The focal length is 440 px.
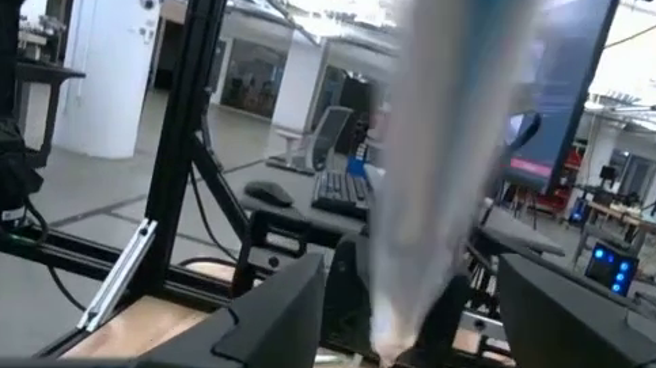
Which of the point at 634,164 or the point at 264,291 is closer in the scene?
the point at 264,291

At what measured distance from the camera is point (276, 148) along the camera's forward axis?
4881 millimetres

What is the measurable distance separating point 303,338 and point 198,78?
544 millimetres

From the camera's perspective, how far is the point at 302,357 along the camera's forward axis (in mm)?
85

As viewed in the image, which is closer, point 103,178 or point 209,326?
point 209,326

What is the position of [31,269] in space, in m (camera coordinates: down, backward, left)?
(0.426, -2.305, 1.458)

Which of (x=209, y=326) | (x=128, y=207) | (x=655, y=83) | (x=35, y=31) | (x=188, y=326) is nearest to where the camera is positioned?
(x=209, y=326)

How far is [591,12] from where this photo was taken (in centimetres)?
78.1

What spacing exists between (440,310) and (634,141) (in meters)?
5.654

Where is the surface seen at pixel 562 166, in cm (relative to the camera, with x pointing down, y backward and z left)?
(-3.4, -79.5, -44.4)

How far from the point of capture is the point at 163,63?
18.040 feet

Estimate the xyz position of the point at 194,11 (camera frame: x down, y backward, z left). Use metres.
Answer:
(-0.212, -0.566, 0.162)

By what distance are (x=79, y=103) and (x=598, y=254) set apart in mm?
5426

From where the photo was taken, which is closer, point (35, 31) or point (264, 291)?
point (264, 291)

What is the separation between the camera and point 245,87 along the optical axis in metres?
5.444

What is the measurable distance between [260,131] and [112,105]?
157.2 centimetres

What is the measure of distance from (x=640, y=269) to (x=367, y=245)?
572.4 cm

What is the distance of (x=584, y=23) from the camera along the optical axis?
0.795 m

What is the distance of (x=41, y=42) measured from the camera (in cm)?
386.6

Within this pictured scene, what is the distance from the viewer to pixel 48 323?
6.260 feet

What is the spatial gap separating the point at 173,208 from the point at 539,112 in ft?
2.346

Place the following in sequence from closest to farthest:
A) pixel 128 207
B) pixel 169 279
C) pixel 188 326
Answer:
pixel 188 326 → pixel 169 279 → pixel 128 207

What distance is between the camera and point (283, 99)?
5412mm
